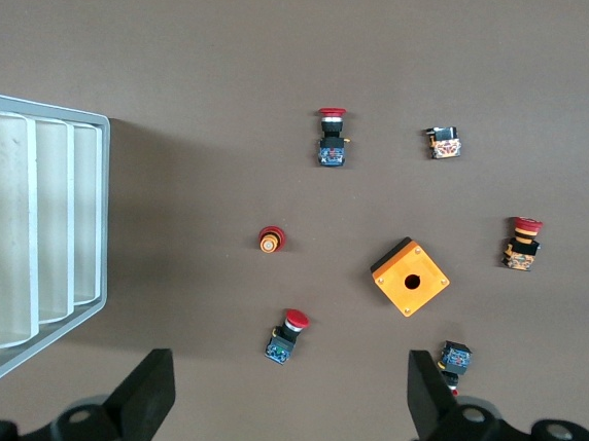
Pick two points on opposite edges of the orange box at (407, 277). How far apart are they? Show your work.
Actual size ≈ 7.7 cm
Opposite edges: (387, 295), (430, 258)
Size in pixels = sqrt((430 - 387)^2 + (295 - 258)^2) = 57 px
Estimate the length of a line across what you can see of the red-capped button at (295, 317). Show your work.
Actual size ≈ 3.7 cm
Opposite edges: (286, 313), (308, 324)
Size in pixels = sqrt((308 - 286)^2 + (324 - 313)^2) = 25 px
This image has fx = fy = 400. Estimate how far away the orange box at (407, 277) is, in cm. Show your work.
Depth = focal length * actual size / size in pixels = 400 * 7.7 / 57 = 54.0 cm
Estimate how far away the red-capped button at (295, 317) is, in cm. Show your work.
Depth = focal length * actual size / size in pixels = 400 * 3.7 / 25 = 59.2 cm
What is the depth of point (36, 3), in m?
0.537
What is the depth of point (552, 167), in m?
0.581
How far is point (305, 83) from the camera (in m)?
0.558
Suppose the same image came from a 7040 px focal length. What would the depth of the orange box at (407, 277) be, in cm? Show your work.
Depth = focal length * actual size / size in pixels = 7040 * 7.7 / 57 = 951.0 cm
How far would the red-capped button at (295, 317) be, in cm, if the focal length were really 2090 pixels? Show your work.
Depth = focal length * actual size / size in pixels = 2090 * 3.7 / 25 = 309.3 cm
